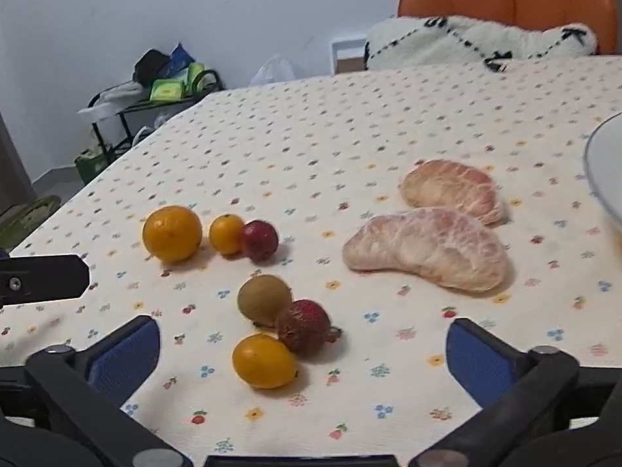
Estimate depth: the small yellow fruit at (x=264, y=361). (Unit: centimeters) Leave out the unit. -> 19.9
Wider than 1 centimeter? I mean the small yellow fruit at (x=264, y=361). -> Yes.
